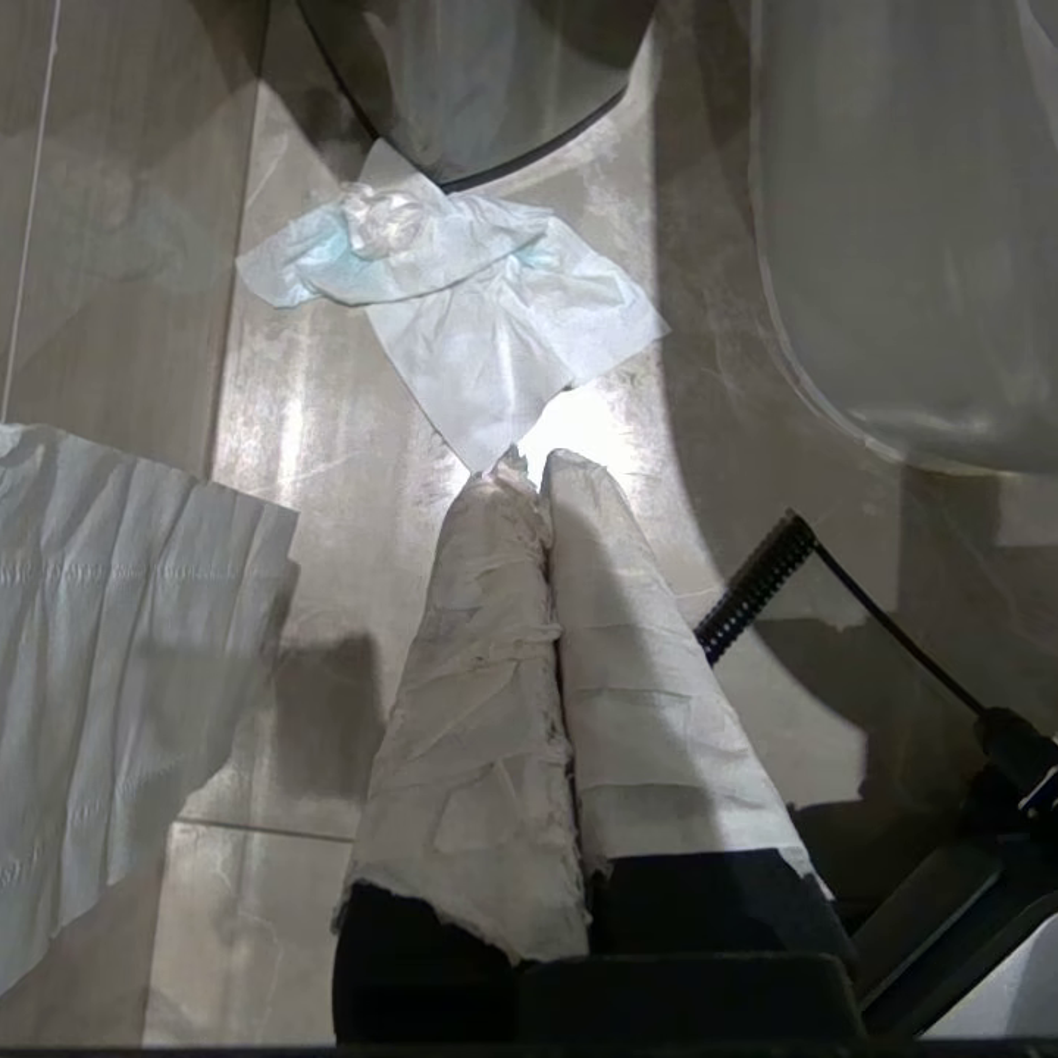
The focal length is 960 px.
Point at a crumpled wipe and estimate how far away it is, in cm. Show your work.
Position in the image: (456, 294)
Edges: (334, 198), (571, 387)
Apparent span = √((571 − 334)² + (387 − 198)²) = 303 px
Real span ≈ 19.8 cm
Distance from the camera = focal length × real span / apparent span = 960 × 19.8 / 303 = 62.7 cm
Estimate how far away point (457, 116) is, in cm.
54.1
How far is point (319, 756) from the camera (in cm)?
61.3
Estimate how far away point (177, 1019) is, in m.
0.636
